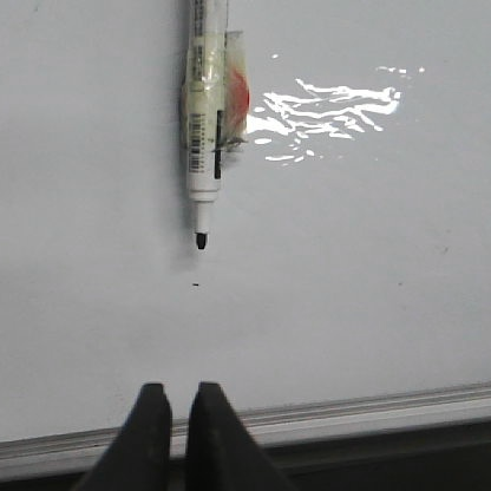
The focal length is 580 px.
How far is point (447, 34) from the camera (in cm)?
25.2
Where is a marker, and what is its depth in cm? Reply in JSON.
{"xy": [204, 73], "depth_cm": 22.9}
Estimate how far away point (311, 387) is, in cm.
28.8
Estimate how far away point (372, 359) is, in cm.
28.6
